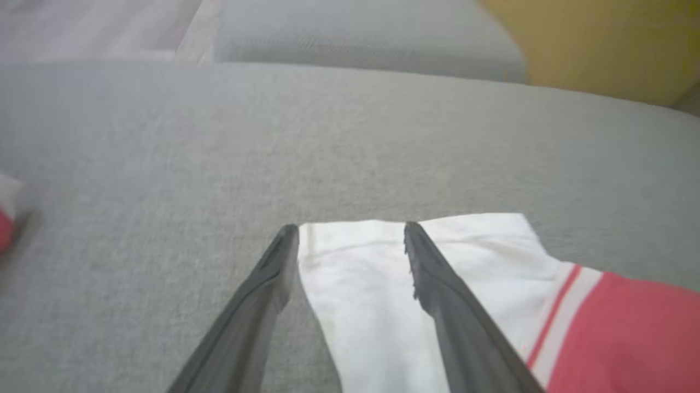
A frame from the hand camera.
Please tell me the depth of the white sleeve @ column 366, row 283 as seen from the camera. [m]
0.131 m.

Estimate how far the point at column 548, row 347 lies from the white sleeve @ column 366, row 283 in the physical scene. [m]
0.089 m.

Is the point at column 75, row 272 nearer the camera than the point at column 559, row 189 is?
Yes.

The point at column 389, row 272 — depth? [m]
0.135 m.

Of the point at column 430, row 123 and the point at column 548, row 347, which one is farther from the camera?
The point at column 430, row 123.

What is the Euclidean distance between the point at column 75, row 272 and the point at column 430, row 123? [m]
0.243 m.

